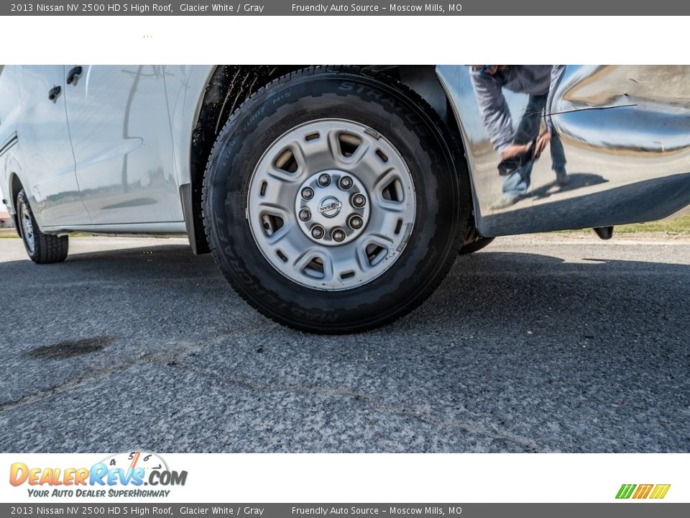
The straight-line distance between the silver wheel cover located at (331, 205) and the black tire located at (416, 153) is 0.27 meters.
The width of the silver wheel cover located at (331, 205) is 0.47 meters.
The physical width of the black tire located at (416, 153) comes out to 0.74 meters.
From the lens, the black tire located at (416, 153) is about 1.44 meters away.
